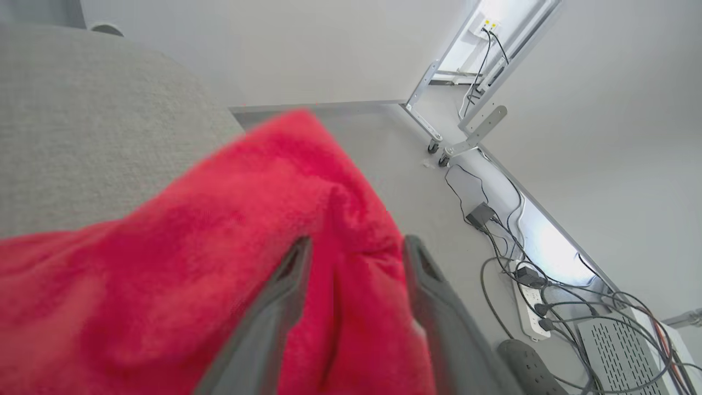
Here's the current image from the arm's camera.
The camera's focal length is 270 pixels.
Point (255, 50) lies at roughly 52.1 cm from the camera.
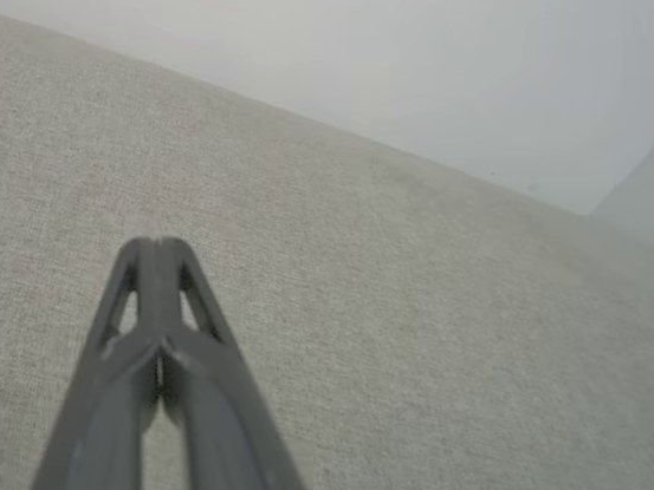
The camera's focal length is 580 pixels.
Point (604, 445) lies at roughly 34.4 cm from the camera.
